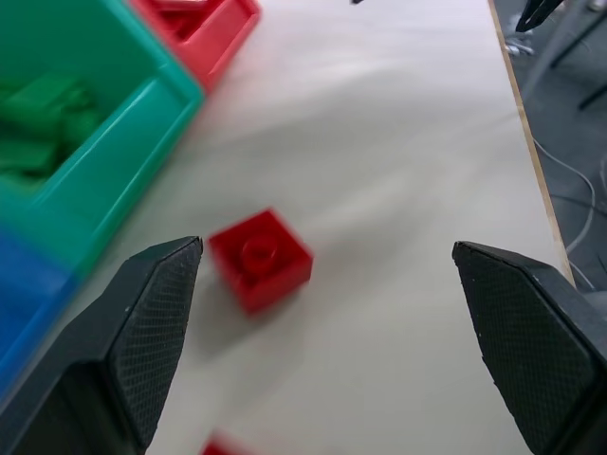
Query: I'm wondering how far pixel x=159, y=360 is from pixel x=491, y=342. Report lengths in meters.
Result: About 0.071 m.
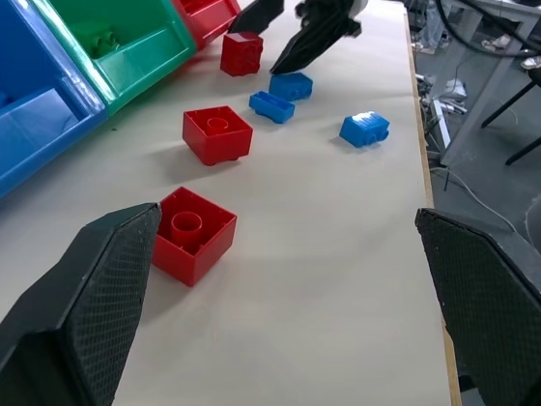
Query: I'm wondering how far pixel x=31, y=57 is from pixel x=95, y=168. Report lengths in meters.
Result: About 0.064 m.
